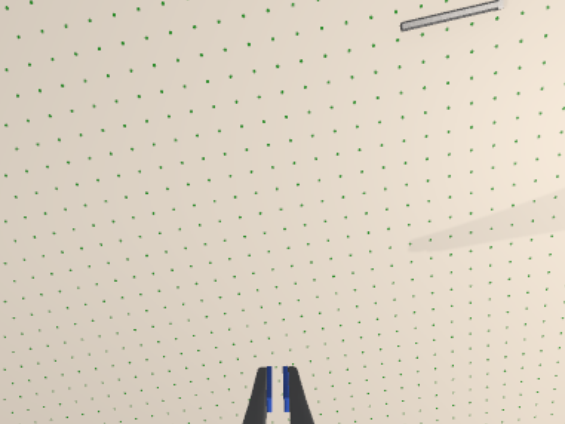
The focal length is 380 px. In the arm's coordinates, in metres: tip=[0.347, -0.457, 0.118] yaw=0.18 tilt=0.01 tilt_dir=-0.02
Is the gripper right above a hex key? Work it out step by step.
Hex key: pixel (463, 11)
Where the gripper would land: (274, 280)
Gap right in the picture ≈ 0.091 m
Gap up in the picture ≈ 0.140 m
Picture right, in the arm's axes = (cos(yaw), sin(yaw)) = (cos(0.18), sin(0.18)) = (0.984, 0.179)
Picture up, in the arm's axes = (-sin(yaw), cos(yaw)) = (-0.179, 0.984)
Move = gap right × picture right + gap up × picture up = 0.091 × (0.984, 0.179) + 0.140 × (-0.179, 0.984) = (0.064, 0.154) m
Goal = tip + move = (0.347, -0.457) + (0.064, 0.154) = (0.411, -0.303) m
Distance to move = √(0.064² + 0.154²) = 0.167 m
Lined up (within 0.02 m)? 0.167 ≥ 0.02, so no
